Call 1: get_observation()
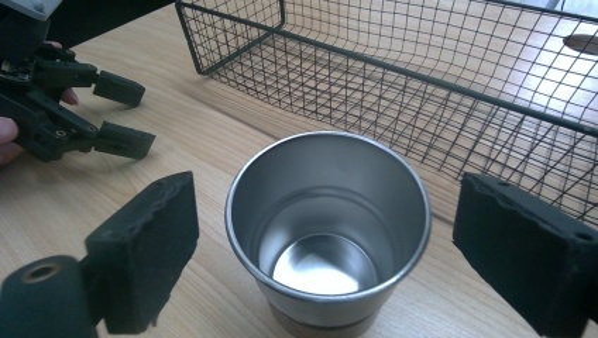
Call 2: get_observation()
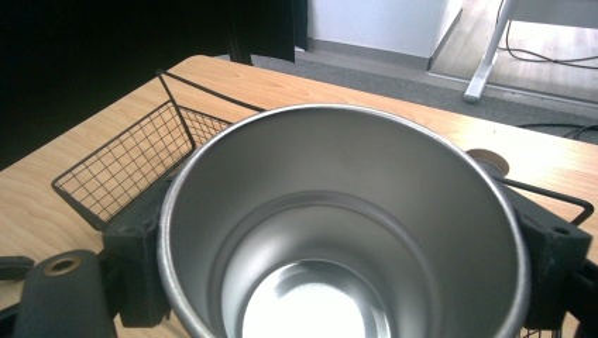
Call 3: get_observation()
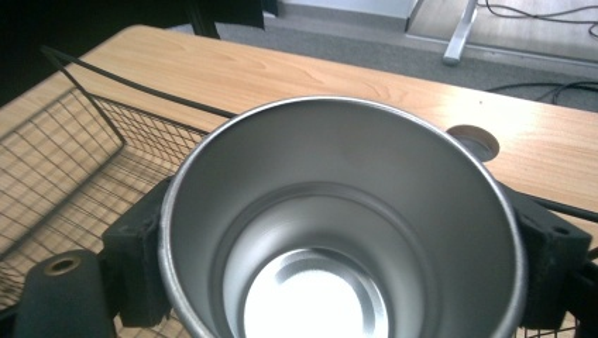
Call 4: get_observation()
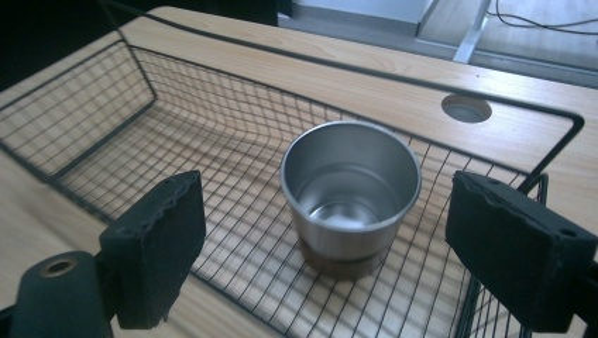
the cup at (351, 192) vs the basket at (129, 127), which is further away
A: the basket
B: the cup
A
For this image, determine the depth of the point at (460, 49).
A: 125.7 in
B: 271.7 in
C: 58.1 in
C
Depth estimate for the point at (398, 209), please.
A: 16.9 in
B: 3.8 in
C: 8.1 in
C
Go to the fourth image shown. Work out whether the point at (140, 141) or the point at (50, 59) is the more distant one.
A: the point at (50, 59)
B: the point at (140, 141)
A
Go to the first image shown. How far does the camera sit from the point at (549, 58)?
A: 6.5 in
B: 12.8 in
B
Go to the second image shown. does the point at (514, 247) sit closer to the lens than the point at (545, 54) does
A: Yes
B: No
A
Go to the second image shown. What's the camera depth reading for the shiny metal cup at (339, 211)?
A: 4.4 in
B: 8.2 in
A
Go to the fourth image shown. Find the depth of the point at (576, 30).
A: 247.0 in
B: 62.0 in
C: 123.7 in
B
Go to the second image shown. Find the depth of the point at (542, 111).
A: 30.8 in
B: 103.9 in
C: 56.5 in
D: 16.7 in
C
